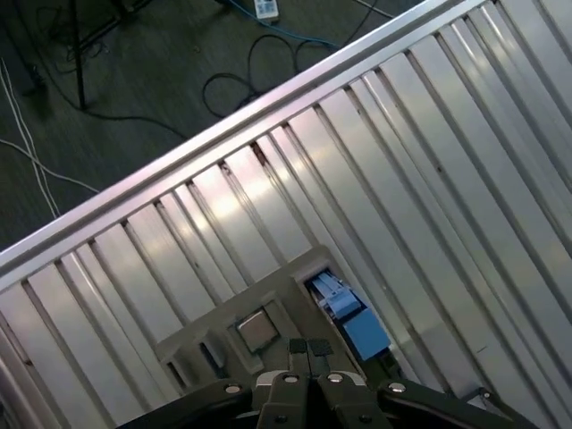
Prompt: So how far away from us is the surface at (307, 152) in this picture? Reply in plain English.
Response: The surface at (307, 152) is at a depth of 38.4 centimeters.

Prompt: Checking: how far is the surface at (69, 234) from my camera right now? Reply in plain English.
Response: The range from the camera to the surface at (69, 234) is 37.3 centimeters.

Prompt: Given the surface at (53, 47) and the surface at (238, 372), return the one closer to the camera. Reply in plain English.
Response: Looking at the surface at (53, 47) and the surface at (238, 372), the camera sits closer to the surface at (238, 372).

